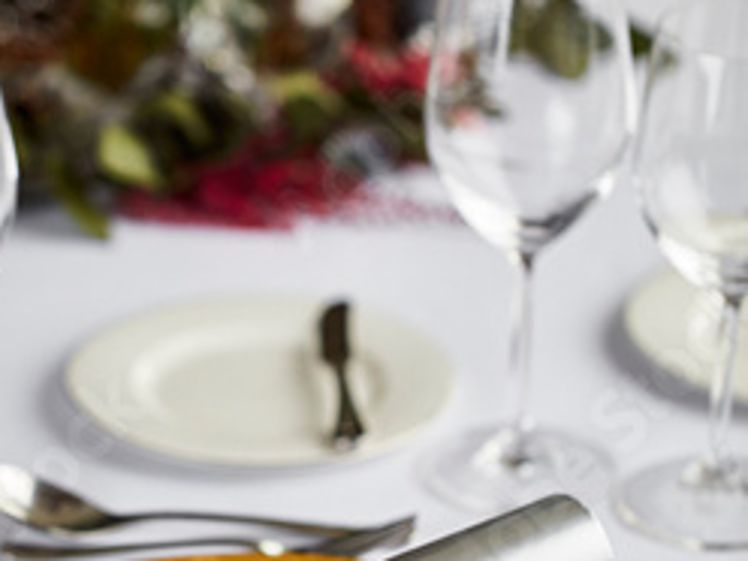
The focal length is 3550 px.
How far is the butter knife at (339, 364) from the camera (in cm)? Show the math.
Edges: (332, 302), (349, 446)
Actual size across the view ≈ 6.4 cm
Size in the image = sqrt((349 - 332)^2 + (446 - 302)^2) = 145 px
Depth = focal length * actual size / size in the image = 3550 * 6.4 / 145 = 156.7 cm
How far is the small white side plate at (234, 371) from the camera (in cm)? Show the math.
Edges: (65, 381), (451, 381)
Actual size across the view ≈ 16.9 cm
Size in the image = 451 - 65 = 386 px
Depth = focal length * actual size / size in the image = 3550 * 16.9 / 386 = 155.4 cm
